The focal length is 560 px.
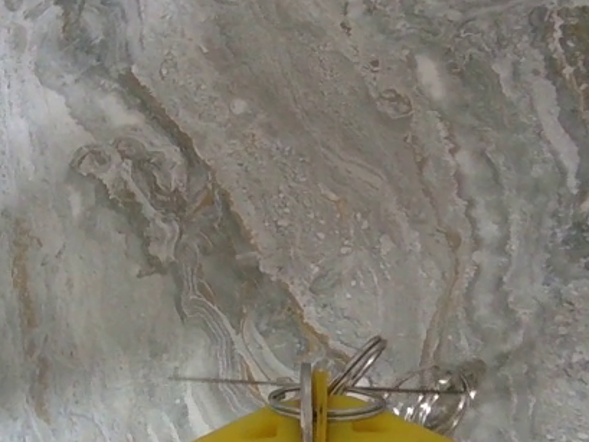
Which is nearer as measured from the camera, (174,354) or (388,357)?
(388,357)

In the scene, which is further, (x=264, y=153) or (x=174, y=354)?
(x=264, y=153)

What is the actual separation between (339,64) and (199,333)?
176 mm

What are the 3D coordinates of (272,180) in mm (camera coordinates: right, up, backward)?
(-12, 23, -319)

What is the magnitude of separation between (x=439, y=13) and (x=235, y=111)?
13.6 cm

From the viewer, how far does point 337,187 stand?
30.8 cm

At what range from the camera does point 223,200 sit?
12.66 inches

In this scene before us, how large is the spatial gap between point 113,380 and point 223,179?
125 mm

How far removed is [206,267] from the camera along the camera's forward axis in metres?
0.310

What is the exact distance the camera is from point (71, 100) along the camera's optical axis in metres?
0.375

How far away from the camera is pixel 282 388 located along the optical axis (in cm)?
27.3

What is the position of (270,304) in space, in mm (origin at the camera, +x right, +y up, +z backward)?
(-13, -43, -294)

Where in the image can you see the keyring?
(342, 402)

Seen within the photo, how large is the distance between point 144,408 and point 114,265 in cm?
8.2

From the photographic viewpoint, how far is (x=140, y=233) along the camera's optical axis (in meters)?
0.327

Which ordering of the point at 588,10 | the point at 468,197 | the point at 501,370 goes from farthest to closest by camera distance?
1. the point at 588,10
2. the point at 468,197
3. the point at 501,370

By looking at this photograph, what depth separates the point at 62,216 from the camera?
0.343m

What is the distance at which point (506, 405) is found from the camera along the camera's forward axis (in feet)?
0.826
